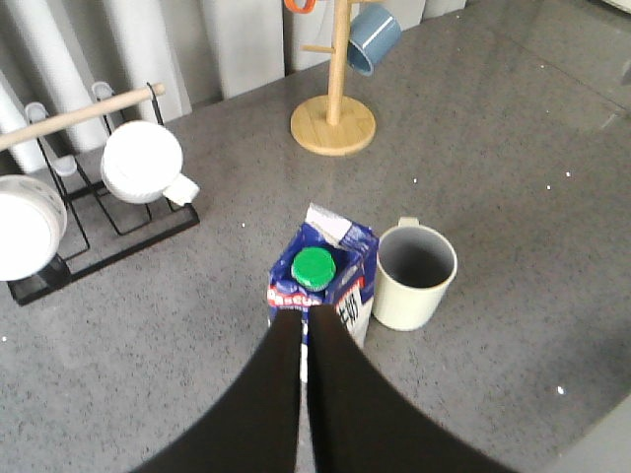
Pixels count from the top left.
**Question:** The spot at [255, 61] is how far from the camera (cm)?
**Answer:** 75.0 centimeters

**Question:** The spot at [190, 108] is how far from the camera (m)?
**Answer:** 0.755 meters

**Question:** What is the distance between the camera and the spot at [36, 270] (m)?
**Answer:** 0.461 meters

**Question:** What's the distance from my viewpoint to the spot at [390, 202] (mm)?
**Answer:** 654 millimeters

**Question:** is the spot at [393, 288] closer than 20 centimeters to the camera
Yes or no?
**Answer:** no

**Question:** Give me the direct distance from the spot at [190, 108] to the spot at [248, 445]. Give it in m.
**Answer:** 0.743 meters

